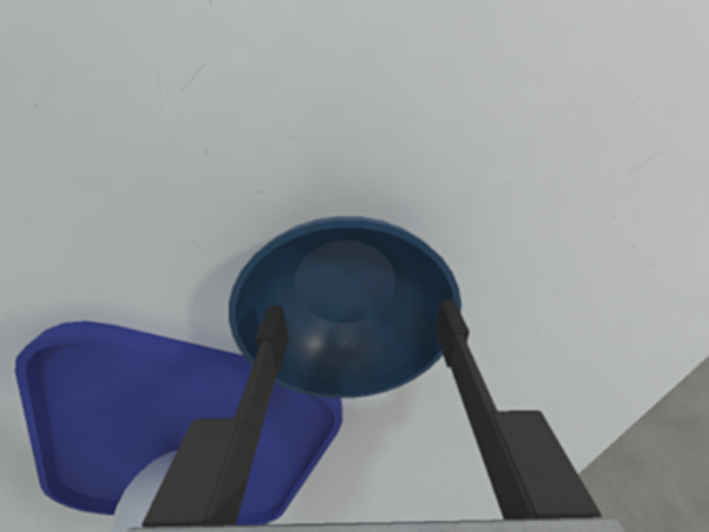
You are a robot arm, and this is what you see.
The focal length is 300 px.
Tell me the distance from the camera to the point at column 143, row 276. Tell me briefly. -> The depth is 15.8 cm.
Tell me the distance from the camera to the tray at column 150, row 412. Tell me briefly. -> Maybe 21.2 cm.
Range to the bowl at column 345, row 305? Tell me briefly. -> Depth: 17.0 cm.
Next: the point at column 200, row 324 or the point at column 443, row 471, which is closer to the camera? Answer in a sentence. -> It looks like the point at column 200, row 324 is nearer.
